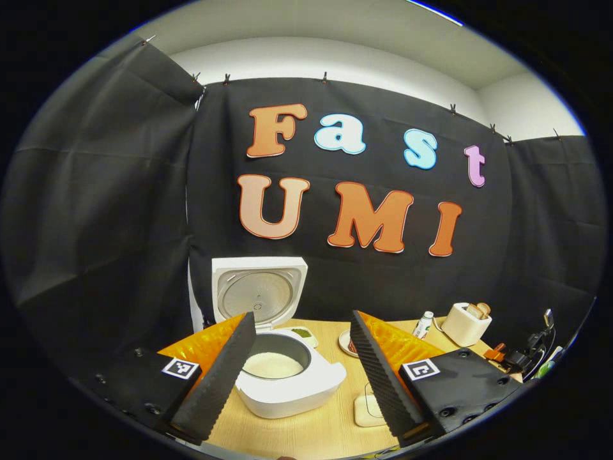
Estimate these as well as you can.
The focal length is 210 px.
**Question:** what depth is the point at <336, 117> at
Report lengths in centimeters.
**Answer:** 82.0 cm

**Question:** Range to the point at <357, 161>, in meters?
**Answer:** 0.843 m

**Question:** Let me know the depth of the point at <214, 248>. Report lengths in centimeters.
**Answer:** 94.4 cm

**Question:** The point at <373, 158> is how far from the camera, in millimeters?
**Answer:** 837 mm

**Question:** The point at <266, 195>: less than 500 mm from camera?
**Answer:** no

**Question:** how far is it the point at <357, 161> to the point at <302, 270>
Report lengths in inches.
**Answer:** 24.3 in

